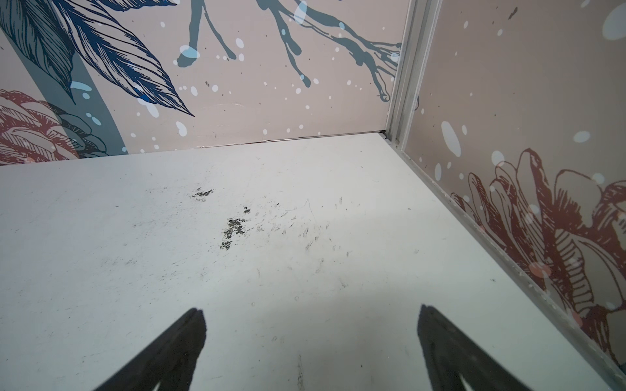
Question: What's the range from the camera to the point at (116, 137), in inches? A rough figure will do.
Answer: Close to 17 inches.

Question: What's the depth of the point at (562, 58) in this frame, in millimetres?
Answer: 209 millimetres or so.

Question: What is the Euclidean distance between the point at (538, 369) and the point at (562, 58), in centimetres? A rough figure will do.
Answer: Just about 26 centimetres.

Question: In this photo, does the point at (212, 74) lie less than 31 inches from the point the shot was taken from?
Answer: yes

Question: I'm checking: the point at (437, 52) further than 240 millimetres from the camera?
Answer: yes

